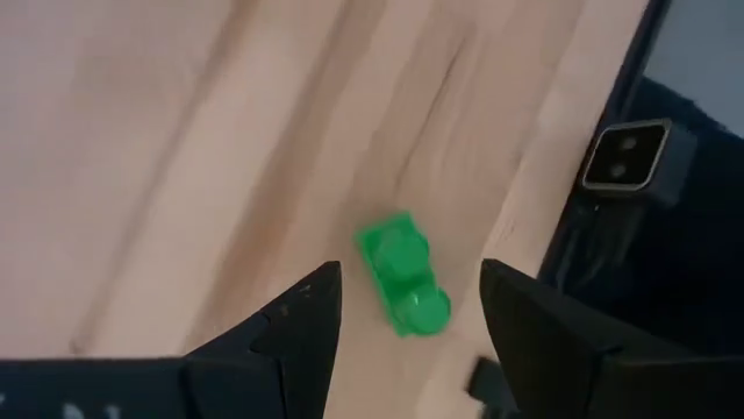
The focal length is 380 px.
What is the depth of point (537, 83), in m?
0.244
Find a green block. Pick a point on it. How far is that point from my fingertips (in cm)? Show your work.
Where the fingertips would meet: pixel (410, 279), depth ~ 11.0 cm
Green block: pixel (393, 244), depth ~ 18.8 cm
Ahead = object depth - fingertip depth = 18.8 - 11.0 = 7.8 cm
Right of the fingertips ~ -0.1 cm
Down from the fingertips ~ -0.3 cm
Straight-line distance = sqrt(ahead**2 + right**2 + down**2) = sqrt(7.8**2 + (-0.1)**2 + (-0.3)**2) = 7.8 cm
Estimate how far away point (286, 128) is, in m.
0.206
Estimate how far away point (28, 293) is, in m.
0.179
